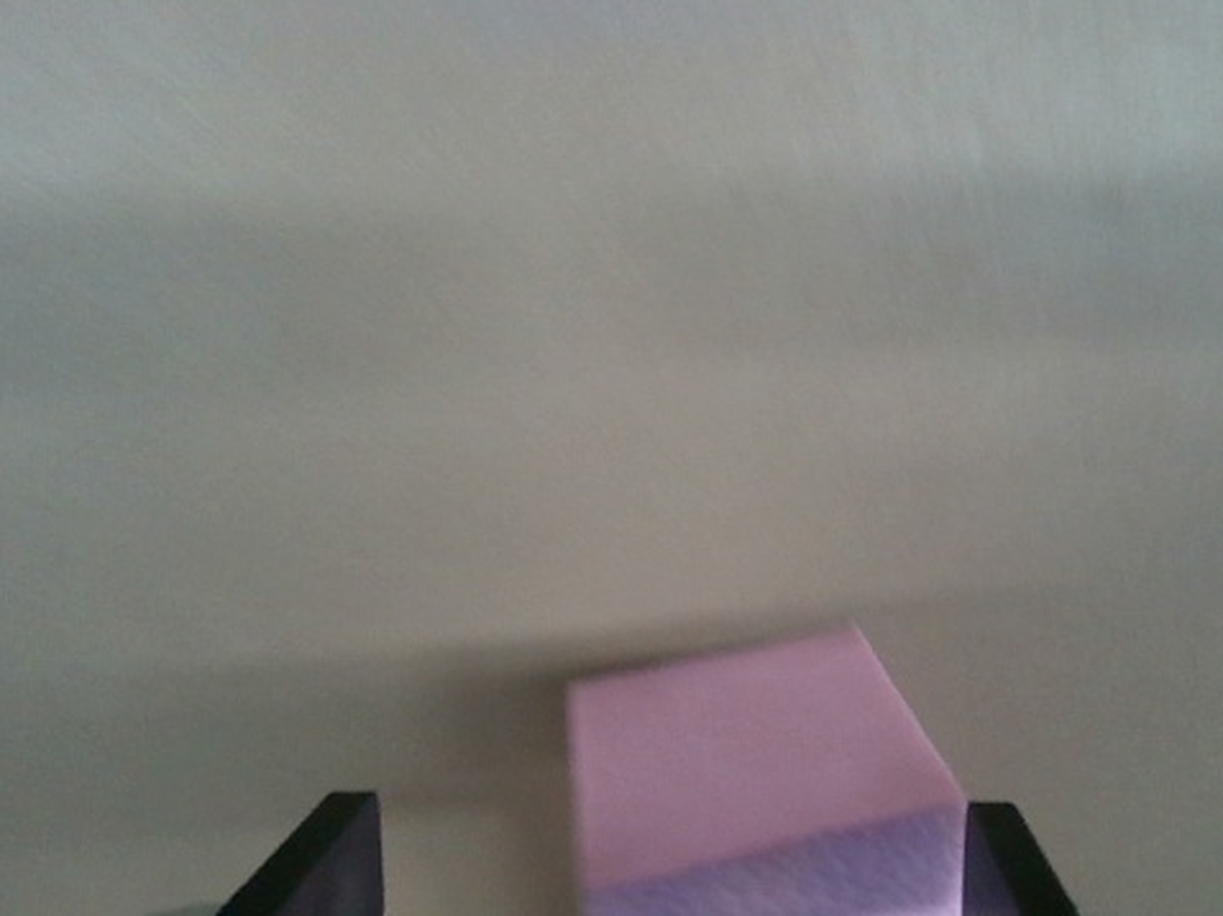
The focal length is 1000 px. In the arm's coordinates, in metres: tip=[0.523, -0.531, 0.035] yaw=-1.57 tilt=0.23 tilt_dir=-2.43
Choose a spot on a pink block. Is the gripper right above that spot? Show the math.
Pink block: pixel (771, 853)
Spot straight below the gripper: (675, 851)
Error right in the picture ≈ 0.012 m
Error up in the picture ≈ 0.013 m
Picture right, in the arm's axes = (cos(yaw), sin(yaw)) = (cos(-1.57), sin(-1.57)) = (0.001, -1.000)
Picture up, in the arm's axes = (-sin(yaw), cos(yaw)) = (1.000, 0.001)
Move = error right · picture right + error up · picture up = 0.012 · (0.001, -1.000) + 0.013 · (1.000, 0.001) = (0.013, -0.012) m
Target = tip + move = (0.523, -0.531) + (0.013, -0.012) = (0.536, -0.543) m
Length of the move = √(0.013² + (-0.012)²) = 0.018 m
Lined up (within 0.02 m)? 0.018 < 0.02, so yes
